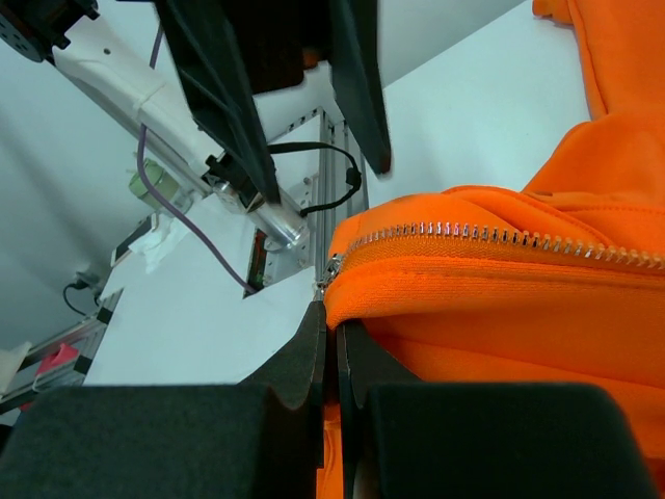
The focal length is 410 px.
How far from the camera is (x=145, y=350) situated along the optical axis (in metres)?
0.667

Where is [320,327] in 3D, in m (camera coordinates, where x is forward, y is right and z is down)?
(0.116, -0.006, 0.021)

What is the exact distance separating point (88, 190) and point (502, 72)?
0.970 m

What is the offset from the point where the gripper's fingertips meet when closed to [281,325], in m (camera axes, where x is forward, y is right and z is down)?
(0.361, -0.071, 0.067)

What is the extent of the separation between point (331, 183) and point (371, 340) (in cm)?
56.2

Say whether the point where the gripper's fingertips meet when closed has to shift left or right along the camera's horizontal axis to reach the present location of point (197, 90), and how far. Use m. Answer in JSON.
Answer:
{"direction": "left", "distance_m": 0.061}

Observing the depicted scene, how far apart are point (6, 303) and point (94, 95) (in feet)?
3.114

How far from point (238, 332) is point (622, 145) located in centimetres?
47.3

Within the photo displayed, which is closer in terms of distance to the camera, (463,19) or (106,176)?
(463,19)

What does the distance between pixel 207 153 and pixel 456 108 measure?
34.7 centimetres

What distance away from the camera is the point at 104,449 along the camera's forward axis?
31 mm

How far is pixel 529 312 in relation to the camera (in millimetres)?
124

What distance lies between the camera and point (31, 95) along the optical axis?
2.740ft

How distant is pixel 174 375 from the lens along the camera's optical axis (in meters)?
0.578

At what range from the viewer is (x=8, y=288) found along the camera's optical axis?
4.167 ft

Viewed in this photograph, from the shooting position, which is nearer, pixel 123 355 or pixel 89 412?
pixel 89 412

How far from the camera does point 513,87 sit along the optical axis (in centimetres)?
53.2

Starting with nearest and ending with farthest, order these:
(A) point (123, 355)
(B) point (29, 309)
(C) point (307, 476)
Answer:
(C) point (307, 476)
(A) point (123, 355)
(B) point (29, 309)

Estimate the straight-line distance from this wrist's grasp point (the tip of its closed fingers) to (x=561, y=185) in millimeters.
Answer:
290

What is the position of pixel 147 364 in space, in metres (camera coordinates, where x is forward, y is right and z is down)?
(0.638, -0.303, 0.172)

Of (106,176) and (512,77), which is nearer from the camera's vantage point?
(512,77)

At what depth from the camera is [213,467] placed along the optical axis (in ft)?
0.098

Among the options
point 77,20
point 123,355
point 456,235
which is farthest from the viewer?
point 123,355

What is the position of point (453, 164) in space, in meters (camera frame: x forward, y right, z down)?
(0.510, 0.142, -0.112)

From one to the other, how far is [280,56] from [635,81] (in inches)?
15.51

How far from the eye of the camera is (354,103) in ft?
0.565

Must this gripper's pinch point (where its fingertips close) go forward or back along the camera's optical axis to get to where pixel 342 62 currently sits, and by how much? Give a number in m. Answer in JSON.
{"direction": "forward", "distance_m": 0.027}
